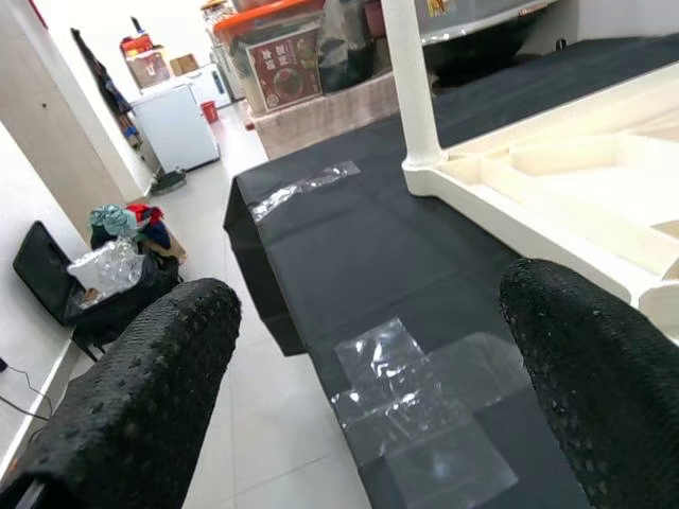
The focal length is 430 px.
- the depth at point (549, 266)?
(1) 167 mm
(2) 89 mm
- (2)
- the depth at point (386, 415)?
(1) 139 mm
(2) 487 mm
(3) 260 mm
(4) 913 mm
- (3)
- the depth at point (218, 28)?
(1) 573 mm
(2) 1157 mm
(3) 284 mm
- (2)
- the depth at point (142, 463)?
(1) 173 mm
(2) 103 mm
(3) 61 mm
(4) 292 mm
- (3)
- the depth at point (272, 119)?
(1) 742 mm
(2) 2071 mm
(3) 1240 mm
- (3)
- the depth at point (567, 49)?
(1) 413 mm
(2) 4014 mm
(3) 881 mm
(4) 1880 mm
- (3)
